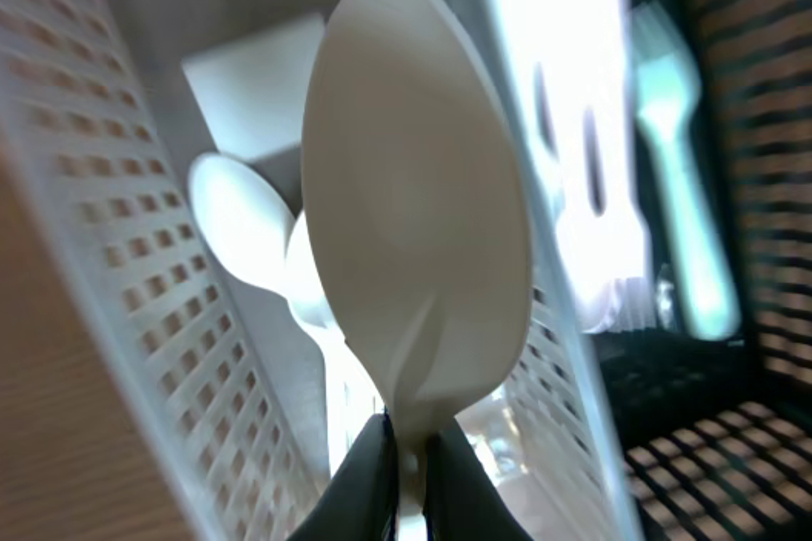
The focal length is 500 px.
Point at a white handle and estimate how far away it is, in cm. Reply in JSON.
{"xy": [705, 285], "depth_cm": 23.6}
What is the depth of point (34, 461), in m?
0.222
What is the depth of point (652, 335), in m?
0.239
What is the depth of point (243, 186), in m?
0.211
